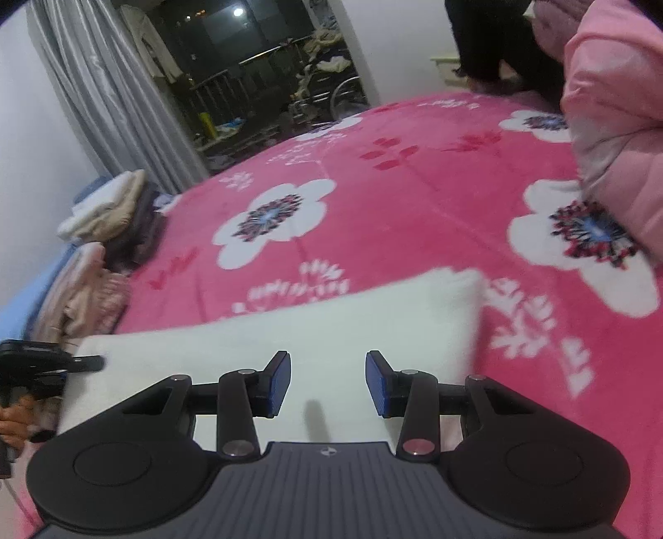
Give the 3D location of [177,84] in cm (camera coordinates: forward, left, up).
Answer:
(224.1, 145.9, 191.3)

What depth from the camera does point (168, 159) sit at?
1511 millimetres

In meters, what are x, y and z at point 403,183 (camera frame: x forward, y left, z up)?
(0.446, -0.113, 0.154)

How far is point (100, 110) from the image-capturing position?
3.933 feet

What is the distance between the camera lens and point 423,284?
0.222 meters

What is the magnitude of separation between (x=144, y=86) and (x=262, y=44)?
190.8cm

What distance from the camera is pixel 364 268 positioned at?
0.325 meters

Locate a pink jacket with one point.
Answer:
(613, 125)

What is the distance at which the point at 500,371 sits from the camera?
0.619 ft

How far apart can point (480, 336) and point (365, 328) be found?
9.0 centimetres

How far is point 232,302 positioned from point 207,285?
8.2cm

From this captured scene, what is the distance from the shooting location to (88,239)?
52.1 centimetres

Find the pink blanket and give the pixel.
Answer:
(414, 199)

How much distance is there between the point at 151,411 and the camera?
68mm

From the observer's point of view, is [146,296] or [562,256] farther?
[146,296]

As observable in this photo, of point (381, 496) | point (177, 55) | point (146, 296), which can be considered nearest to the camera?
point (381, 496)

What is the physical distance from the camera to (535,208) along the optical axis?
302 millimetres

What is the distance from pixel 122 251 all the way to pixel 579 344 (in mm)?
773

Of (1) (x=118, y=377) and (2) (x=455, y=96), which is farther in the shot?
(2) (x=455, y=96)
